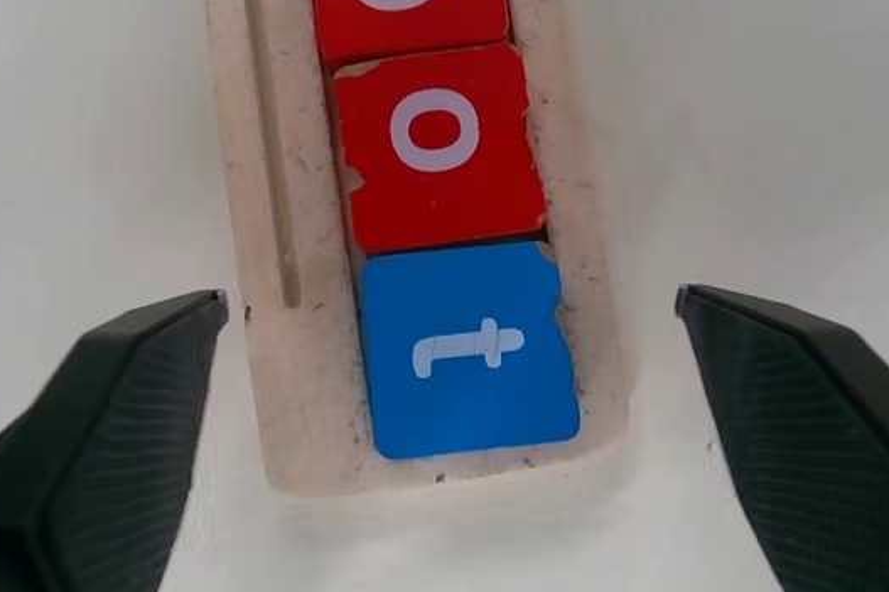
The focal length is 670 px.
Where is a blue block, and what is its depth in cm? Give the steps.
Position in the image: (469, 360)
Opposite edges: (456, 248), (479, 449)
Size in the image = sqrt((479 - 456)^2 + (449 - 248)^2) = 202 px
Real size: about 3.2 cm
Distance from the camera = focal length * real size / size in the image = 670 * 3.2 / 202 = 10.6 cm
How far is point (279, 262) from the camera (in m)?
0.111
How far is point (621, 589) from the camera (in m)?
0.112
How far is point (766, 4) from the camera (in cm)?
12.5
